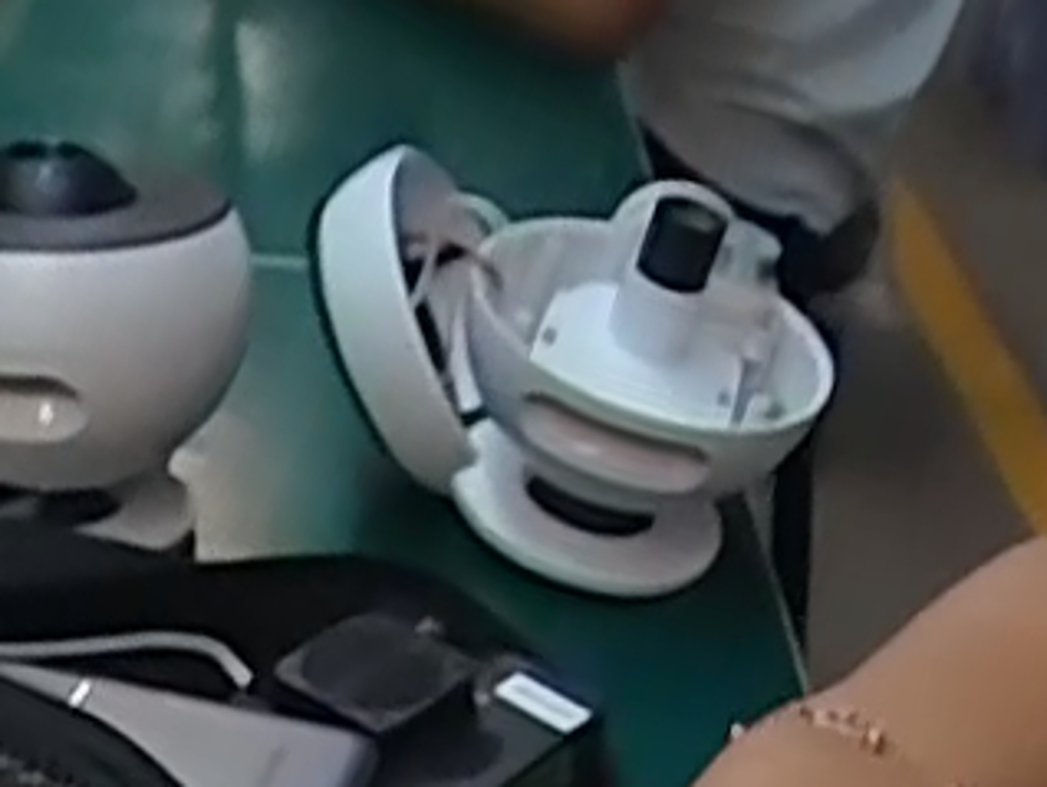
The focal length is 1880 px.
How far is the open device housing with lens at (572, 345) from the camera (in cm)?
62.2
